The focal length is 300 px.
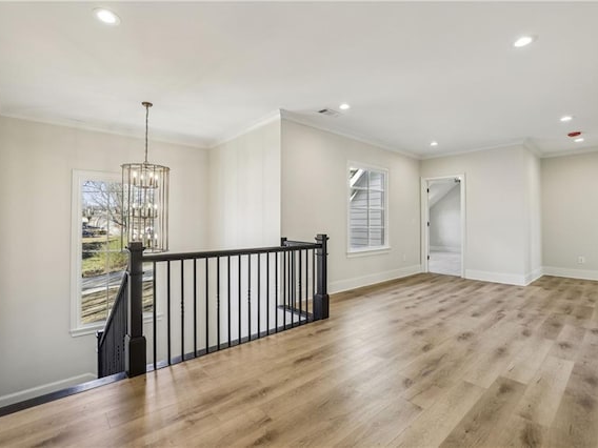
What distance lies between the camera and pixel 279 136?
4098mm

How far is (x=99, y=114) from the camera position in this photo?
396 cm

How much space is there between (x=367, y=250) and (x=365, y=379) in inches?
131

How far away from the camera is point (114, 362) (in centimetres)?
299

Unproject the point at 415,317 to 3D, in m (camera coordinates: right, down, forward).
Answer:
(1.38, 1.11, 3.66)

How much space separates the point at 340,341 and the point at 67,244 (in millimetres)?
3974

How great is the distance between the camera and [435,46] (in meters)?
2.57

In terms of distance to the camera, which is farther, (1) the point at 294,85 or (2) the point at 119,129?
(2) the point at 119,129

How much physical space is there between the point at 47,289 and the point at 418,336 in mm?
4712

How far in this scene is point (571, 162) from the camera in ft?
21.0

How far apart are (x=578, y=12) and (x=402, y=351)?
113 inches

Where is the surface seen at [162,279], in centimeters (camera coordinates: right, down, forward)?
(-233, 94, 506)

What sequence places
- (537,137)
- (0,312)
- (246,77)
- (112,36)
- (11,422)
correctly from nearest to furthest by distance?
(11,422), (112,36), (246,77), (0,312), (537,137)

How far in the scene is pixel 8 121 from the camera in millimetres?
3736

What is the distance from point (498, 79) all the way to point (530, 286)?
398 centimetres

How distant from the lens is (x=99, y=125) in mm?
4364

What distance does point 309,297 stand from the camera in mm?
4388

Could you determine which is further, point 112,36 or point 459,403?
point 112,36

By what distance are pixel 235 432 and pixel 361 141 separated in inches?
186

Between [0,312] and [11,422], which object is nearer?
[11,422]

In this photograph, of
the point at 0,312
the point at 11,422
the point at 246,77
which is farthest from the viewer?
the point at 0,312

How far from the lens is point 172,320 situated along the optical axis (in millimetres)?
5258

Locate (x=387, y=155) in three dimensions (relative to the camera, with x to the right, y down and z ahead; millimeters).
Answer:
(1710, -1336, 5917)
